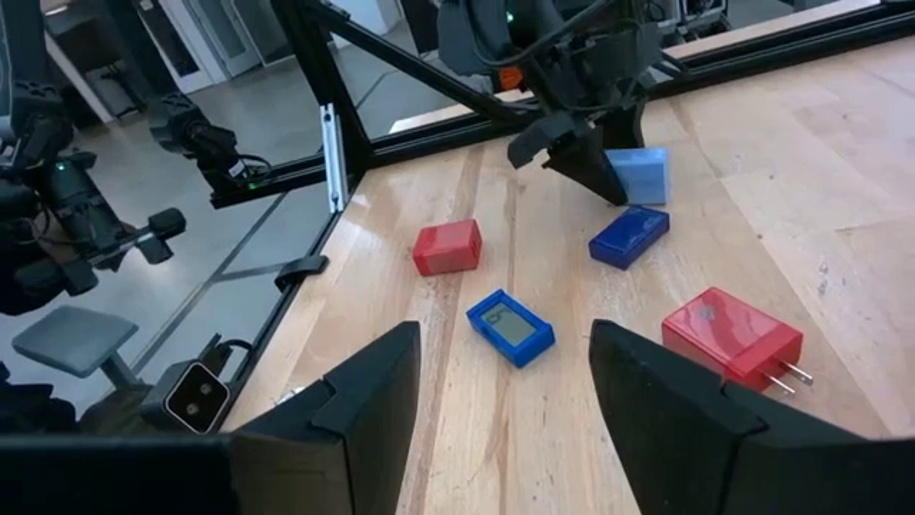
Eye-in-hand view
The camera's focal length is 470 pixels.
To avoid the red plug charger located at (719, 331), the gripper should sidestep left.
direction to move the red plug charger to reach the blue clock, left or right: left
